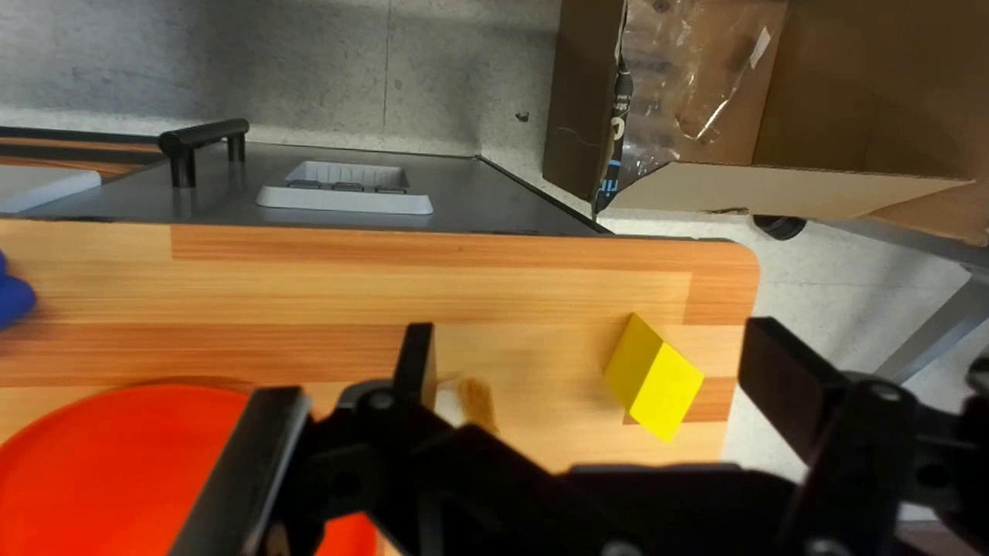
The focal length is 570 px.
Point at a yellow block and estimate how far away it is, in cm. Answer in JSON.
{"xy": [654, 379], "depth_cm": 25.0}
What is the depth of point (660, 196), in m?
0.60
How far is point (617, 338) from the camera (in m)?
0.30
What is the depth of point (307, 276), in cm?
26.1
